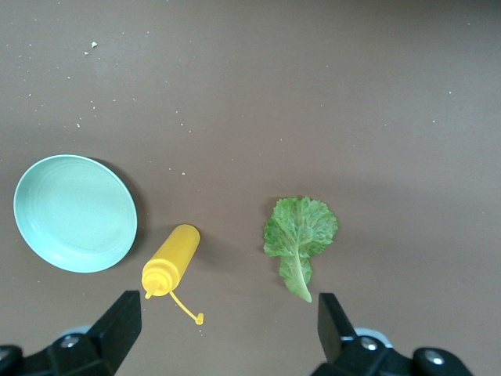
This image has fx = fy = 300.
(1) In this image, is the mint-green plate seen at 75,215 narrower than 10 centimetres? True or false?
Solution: false
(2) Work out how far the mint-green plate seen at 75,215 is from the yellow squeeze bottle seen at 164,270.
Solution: 24.8 centimetres
